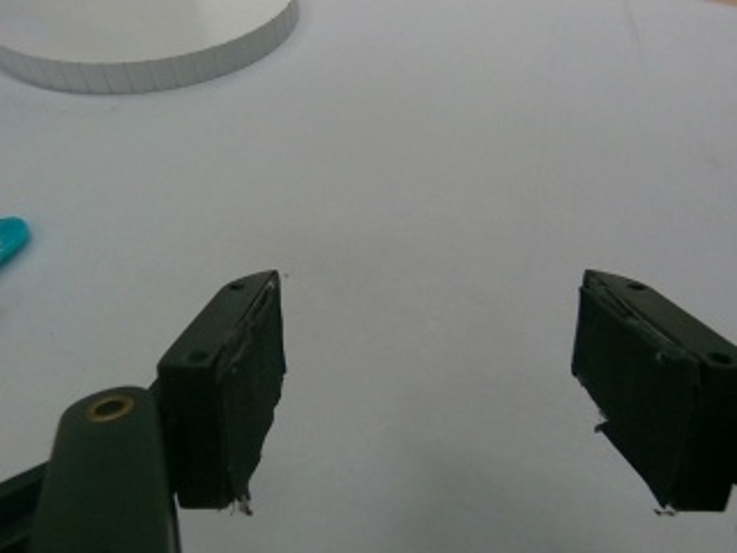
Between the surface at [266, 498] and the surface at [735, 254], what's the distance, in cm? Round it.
19 cm

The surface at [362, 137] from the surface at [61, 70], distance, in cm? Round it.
14 cm

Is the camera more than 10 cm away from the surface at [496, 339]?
Yes

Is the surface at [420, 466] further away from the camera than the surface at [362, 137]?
No

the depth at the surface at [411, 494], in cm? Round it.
13 cm

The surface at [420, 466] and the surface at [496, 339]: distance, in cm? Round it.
5 cm

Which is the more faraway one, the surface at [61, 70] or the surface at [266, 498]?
The surface at [61, 70]

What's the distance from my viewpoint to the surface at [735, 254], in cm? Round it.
19 cm

